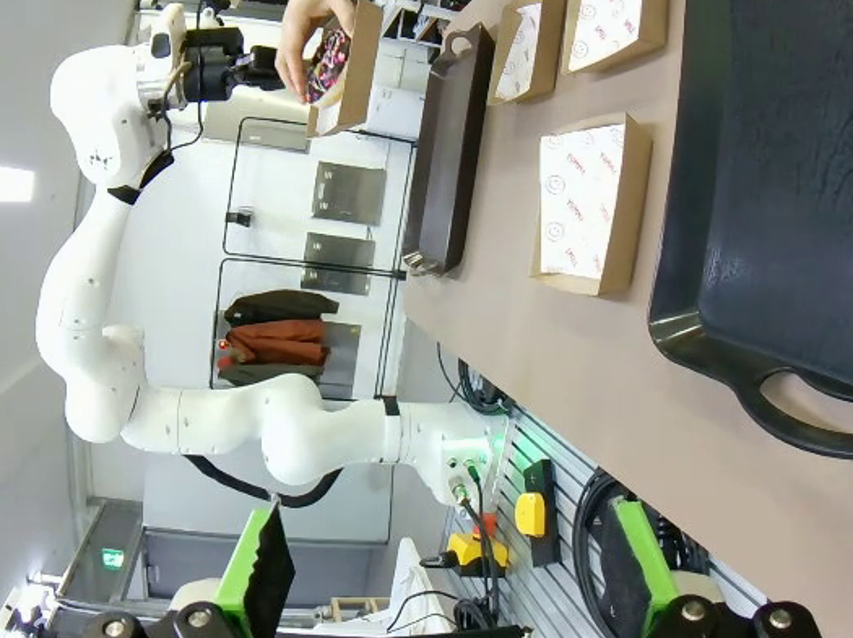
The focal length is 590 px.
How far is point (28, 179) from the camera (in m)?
2.60
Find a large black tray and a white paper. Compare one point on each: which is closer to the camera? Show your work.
Large black tray: pixel (805, 265), depth ≈ 27.3 cm
White paper: pixel (580, 164), depth ≈ 49.9 cm
Depths: 27.3 < 49.9
Answer: large black tray
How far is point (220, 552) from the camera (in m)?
4.53
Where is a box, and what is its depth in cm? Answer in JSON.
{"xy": [587, 232], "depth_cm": 49.6}
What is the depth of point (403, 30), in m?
3.49
